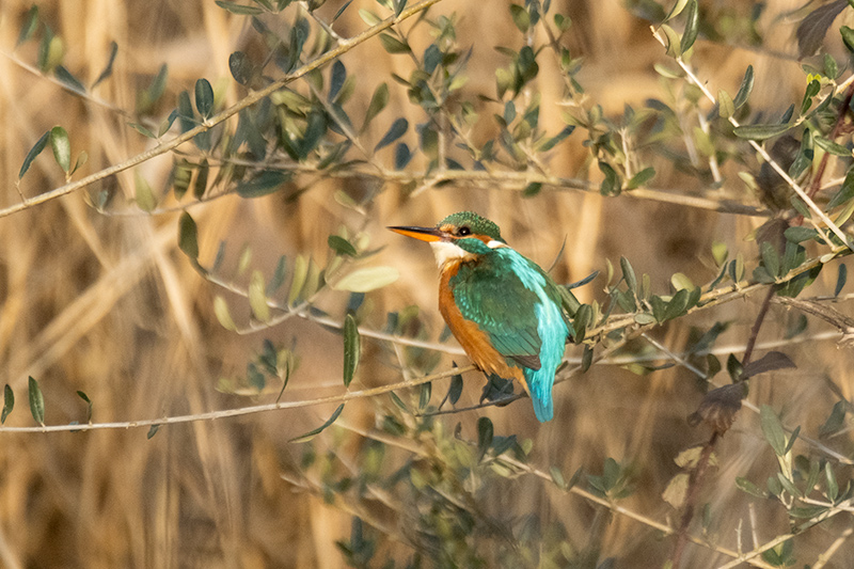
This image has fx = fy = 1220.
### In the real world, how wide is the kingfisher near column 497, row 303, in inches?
2.8 inches

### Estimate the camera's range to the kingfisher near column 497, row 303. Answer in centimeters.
78.0 centimeters

